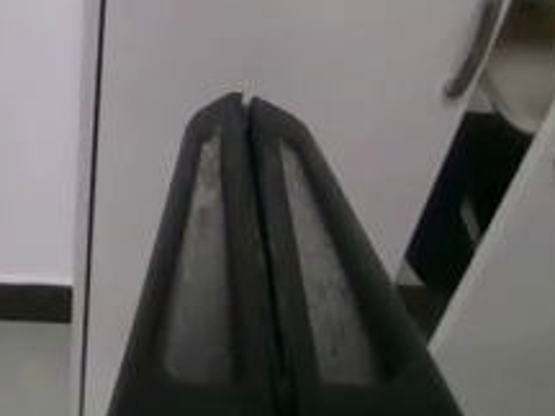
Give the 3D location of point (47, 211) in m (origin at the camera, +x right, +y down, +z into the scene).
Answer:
(-0.277, 0.004, 0.983)

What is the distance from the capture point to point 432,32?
52.7 centimetres

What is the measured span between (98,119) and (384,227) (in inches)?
9.53

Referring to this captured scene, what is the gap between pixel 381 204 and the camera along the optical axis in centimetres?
63.4

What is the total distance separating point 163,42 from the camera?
19.28 inches

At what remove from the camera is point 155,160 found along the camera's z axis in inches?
21.86

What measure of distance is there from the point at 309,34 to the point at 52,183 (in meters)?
0.531

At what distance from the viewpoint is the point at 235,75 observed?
1.701 feet

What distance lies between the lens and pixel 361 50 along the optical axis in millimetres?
526

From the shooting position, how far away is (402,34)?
522 millimetres

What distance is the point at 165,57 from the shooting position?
0.498m

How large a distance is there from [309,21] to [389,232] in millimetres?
207

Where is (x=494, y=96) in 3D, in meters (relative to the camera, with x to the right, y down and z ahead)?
(0.163, -0.087, 0.659)

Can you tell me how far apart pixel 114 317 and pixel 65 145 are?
296mm

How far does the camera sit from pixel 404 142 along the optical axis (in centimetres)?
59.1

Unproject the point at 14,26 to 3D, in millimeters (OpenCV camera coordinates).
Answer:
(-261, -180, 798)
